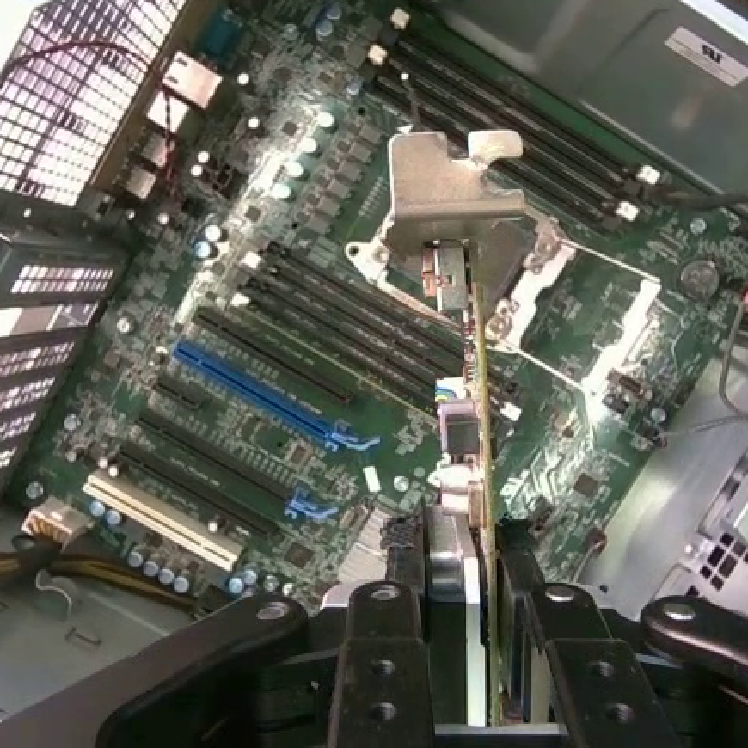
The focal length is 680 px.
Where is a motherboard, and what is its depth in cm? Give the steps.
Location: (239, 429)
Edges: (134, 210), (631, 481)
Span in pixels = √((631 − 134)² + (481 − 210)²) = 566 px
Real span ≈ 29.1 cm
Distance = focal length × real span ÷ span in pixels = 680 × 29.1 ÷ 566 = 35.0 cm
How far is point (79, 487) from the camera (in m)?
0.351
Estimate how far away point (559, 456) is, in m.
0.358
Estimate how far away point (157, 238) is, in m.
0.342
